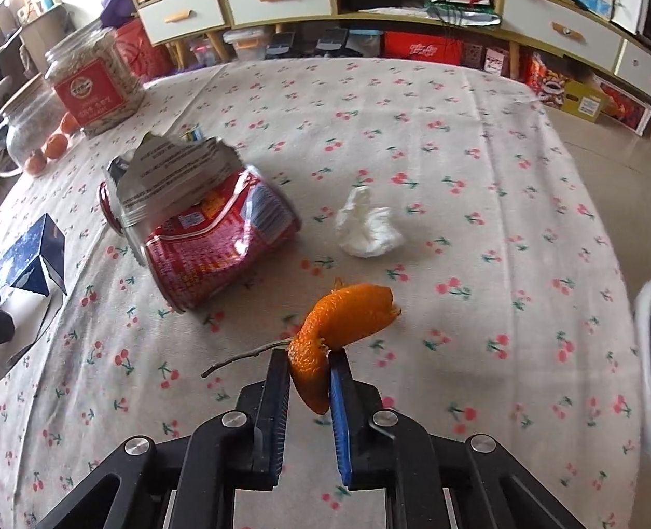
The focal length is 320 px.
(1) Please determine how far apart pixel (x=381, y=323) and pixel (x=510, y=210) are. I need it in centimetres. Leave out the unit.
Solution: 14.0
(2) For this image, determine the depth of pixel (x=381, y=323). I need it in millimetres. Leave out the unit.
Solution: 123
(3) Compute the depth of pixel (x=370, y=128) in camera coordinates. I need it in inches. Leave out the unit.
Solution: 9.8
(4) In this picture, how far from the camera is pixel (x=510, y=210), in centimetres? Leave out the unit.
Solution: 19.2
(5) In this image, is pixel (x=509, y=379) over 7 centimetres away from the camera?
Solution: Yes
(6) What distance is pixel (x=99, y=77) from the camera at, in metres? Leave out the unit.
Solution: 0.262
